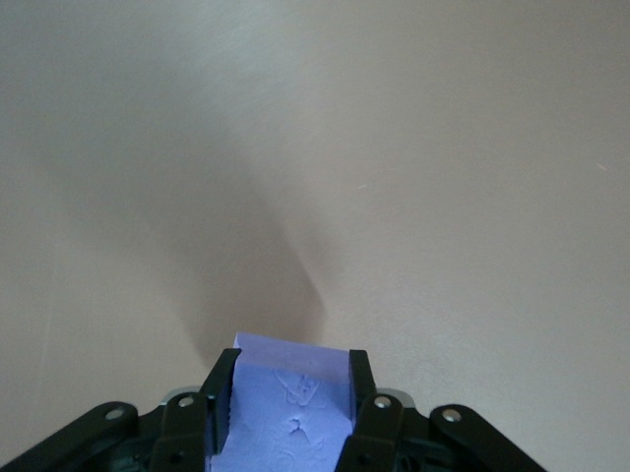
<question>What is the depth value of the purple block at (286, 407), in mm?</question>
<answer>From the viewpoint of this photo, the purple block at (286, 407) is 131 millimeters away.</answer>
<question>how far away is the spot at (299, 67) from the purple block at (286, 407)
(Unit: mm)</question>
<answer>distance from the purple block at (286, 407) to the spot at (299, 67) is roughly 193 millimeters</answer>
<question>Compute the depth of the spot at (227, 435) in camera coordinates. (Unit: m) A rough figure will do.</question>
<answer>Along the camera's viewing axis, the spot at (227, 435) is 0.13 meters out.</answer>
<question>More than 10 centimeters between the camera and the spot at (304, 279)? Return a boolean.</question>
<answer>True</answer>
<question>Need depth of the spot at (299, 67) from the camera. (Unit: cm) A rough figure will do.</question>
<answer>The spot at (299, 67) appears at a camera distance of 23 centimeters.</answer>
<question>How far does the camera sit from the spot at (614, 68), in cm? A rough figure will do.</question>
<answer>From the lens, the spot at (614, 68) is about 23 centimeters away.</answer>
